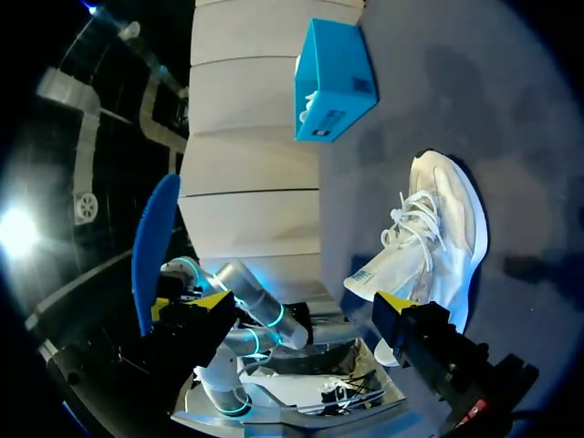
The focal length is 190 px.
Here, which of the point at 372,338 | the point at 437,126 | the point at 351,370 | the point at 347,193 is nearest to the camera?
the point at 437,126

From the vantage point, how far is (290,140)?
5.757 ft

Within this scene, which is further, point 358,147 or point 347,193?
point 347,193

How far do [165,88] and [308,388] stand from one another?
8.684 meters

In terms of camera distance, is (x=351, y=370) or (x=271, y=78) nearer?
(x=271, y=78)

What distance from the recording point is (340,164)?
631 mm

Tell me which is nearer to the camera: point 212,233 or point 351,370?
point 212,233

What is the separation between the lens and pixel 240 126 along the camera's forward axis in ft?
5.644

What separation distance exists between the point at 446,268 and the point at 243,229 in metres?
1.814

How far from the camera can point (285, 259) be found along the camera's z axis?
211.6cm

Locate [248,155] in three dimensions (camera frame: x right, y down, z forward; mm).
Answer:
(-520, -644, 1657)

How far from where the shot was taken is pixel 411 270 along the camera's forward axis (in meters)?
0.160

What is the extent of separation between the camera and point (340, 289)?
696 mm

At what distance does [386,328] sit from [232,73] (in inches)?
85.01

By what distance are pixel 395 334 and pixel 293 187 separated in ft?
5.387

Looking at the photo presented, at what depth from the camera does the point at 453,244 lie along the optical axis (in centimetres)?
16.1

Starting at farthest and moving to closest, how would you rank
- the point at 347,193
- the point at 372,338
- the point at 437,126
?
the point at 347,193
the point at 372,338
the point at 437,126

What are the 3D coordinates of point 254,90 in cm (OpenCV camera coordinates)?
(-50.2, -133.5, 153.1)

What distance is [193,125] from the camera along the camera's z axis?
5.207ft

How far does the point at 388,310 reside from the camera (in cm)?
8.5

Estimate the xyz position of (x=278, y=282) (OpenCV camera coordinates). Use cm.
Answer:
(-28.6, 64.1, 205.4)

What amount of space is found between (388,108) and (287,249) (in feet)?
6.066

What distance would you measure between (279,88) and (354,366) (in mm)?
3669
